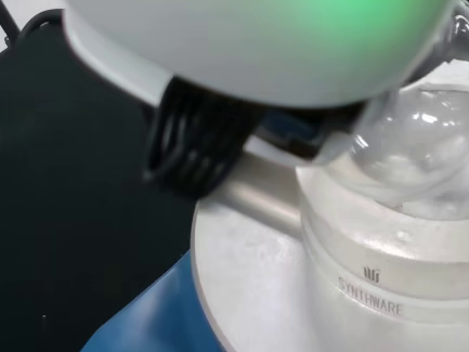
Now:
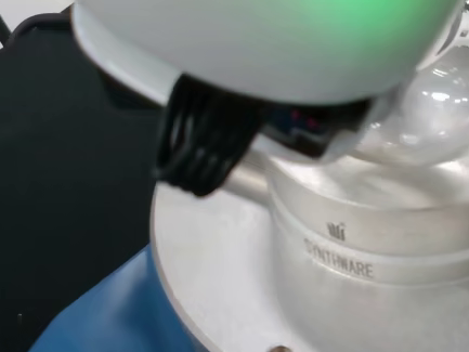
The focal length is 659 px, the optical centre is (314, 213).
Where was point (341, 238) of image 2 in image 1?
[375, 280]
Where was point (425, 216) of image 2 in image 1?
[456, 268]
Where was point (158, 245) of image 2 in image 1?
[200, 273]
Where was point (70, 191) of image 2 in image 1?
[89, 193]
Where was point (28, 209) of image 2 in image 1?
[48, 210]
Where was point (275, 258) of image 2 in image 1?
[310, 292]
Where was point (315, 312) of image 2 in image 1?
[349, 346]
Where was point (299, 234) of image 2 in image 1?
[334, 272]
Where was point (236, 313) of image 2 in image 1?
[276, 345]
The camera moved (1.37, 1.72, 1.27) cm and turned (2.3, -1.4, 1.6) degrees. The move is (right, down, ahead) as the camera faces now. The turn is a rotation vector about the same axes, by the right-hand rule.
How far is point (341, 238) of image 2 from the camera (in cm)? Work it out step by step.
Same point in image 1: (375, 280)
Lens distortion: small
Corrected for the turn = (375, 280) rotated by (-2.3, 1.4, -1.6) degrees = (394, 305)
Shift in y = 305 − 238 = 67 px
Pixels from centre = 305 − 213 = 92 px
Depth = (focal length × move down − pixels from centre × move ahead) / shift = (659 × 1.72 − 92 × 1.27) / 67 = (1133.48 − 116.84) / 67 = 1016.64 / 67 = 15.2 cm
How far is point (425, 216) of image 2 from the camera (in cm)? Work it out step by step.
Same point in image 1: (456, 268)
Lens distortion: small
Corrected for the turn = (456, 268) rotated by (-2.3, 1.4, -1.6) degrees = (475, 291)
Shift in y = 291 − 216 = 75 px
Pixels from centre = 291 − 213 = 78 px
Depth = (focal length × move down − pixels from centre × move ahead) / shift = (659 × 1.72 − 78 × 1.27) / 75 = (1133.48 − 99.06) / 75 = 1034.42 / 75 = 13.8 cm
